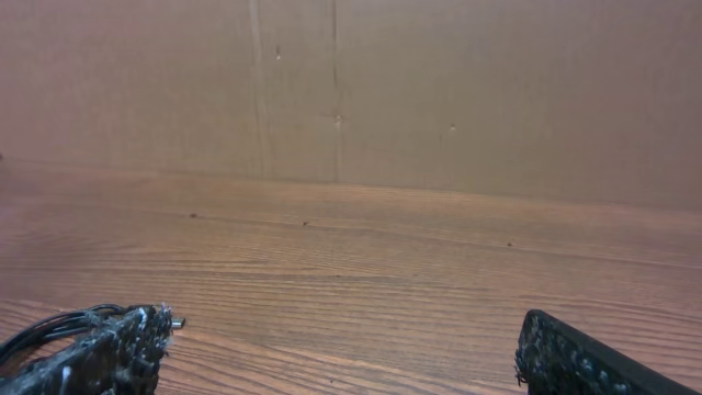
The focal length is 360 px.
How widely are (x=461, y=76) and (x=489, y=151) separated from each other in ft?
0.43

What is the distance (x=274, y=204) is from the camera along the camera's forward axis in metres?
0.59

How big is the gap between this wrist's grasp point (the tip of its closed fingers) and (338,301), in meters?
0.29

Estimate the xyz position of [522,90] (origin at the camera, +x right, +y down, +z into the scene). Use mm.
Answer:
(264, -159, 536)

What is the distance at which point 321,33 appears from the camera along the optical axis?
57.0 centimetres

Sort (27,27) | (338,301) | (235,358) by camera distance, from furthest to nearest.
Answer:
(27,27) → (338,301) → (235,358)

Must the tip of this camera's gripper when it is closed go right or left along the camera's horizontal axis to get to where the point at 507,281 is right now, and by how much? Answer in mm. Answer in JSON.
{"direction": "right", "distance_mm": 179}

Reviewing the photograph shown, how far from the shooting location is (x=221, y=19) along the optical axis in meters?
0.60

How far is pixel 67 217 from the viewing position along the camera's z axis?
22.01 inches

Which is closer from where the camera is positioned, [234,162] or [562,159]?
[562,159]

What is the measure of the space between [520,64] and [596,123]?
14.5 cm

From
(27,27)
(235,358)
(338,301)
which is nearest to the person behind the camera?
(235,358)

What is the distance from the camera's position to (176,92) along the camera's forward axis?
66.6cm

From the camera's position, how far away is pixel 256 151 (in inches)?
26.57

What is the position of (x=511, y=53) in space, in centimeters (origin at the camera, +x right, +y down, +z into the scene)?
(24.1, -21.0, 52.1)

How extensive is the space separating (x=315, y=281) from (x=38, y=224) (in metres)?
0.46

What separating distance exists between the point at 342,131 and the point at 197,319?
1.261 ft

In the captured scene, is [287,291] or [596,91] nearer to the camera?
[287,291]

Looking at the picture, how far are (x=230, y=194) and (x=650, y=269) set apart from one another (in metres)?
0.60

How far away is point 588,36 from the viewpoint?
1.616 ft

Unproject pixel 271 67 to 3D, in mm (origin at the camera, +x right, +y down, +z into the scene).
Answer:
(-131, -220, 608)

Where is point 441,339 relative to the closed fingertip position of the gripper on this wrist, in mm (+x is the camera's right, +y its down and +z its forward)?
(86, 97, 230)

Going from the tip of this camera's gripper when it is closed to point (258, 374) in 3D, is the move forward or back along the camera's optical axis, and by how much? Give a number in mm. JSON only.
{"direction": "forward", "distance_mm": 201}

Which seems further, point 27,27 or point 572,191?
point 27,27

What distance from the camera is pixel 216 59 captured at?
62.4 centimetres

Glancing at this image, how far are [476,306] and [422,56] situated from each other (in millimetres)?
378

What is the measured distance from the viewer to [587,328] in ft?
1.09
